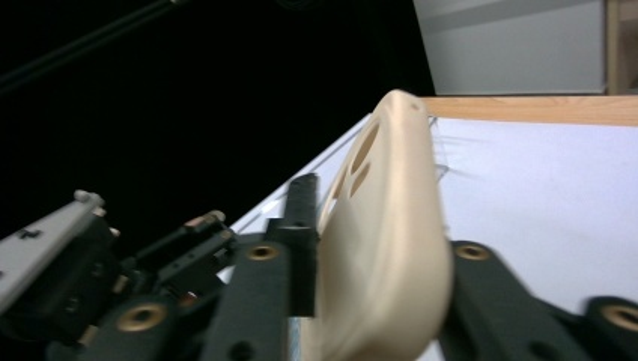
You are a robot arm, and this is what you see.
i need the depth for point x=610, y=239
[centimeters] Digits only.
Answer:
25.4
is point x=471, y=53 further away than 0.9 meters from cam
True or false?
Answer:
true
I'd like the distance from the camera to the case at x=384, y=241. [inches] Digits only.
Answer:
2.7
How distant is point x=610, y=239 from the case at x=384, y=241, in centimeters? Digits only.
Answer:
28.6
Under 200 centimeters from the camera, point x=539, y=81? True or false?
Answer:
true
